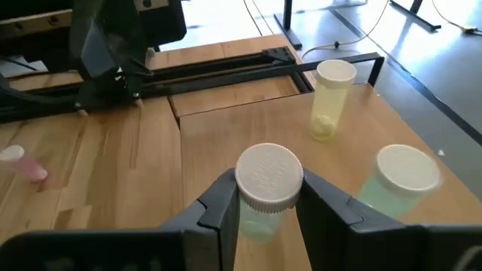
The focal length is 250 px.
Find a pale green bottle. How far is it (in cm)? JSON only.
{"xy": [399, 181], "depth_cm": 11.1}
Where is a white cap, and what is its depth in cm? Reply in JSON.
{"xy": [269, 175], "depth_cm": 9.4}
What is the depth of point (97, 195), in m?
0.348
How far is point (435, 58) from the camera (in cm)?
200.9
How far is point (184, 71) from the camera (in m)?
0.521
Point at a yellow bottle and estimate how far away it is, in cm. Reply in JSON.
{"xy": [330, 102], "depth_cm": 18.0}
